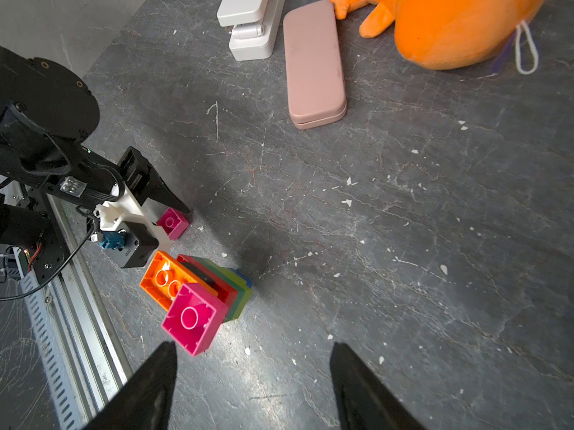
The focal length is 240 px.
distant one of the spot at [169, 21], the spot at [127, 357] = spot at [169, 21]
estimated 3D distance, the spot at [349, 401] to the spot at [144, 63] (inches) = 22
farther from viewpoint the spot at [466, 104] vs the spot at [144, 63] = spot at [144, 63]
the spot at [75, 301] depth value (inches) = 14
